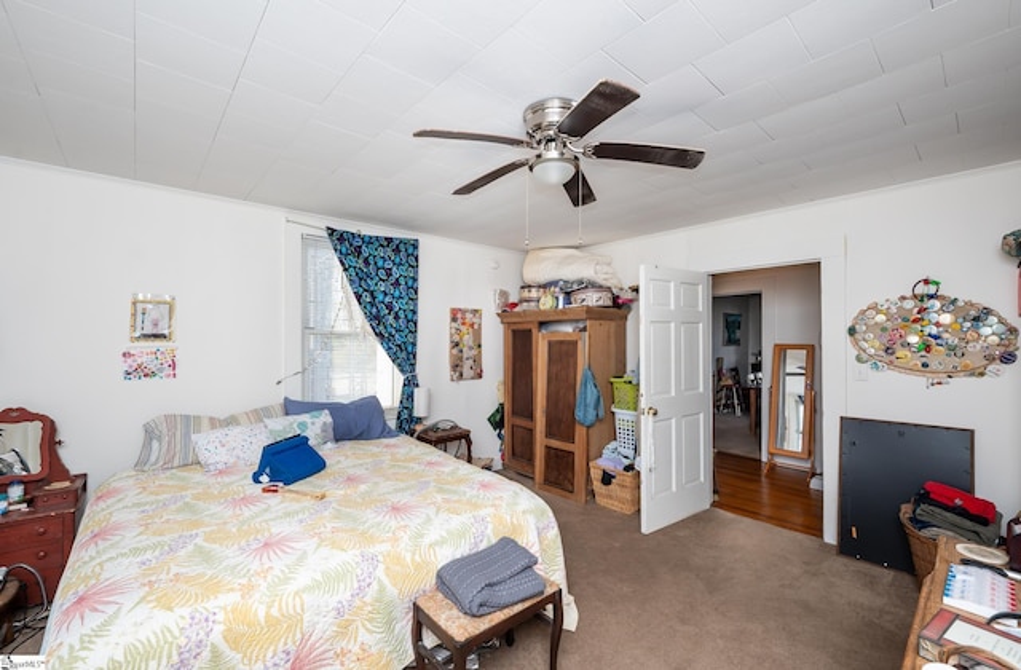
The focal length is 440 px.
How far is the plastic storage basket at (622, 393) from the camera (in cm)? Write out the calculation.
Opposite edges: (624, 375), (624, 410)
Real size ≈ 31.0 cm
Size in pixels = 410 - 375 = 35 px
Depth = focal length · real size / size in pixels = 440 · 31.0 / 35 = 389.7 cm
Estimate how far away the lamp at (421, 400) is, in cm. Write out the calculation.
Opposite edges: (421, 386), (421, 418)
Real size ≈ 29.4 cm
Size in pixels = 418 - 386 = 32 px
Depth = focal length · real size / size in pixels = 440 · 29.4 / 32 = 404.2 cm
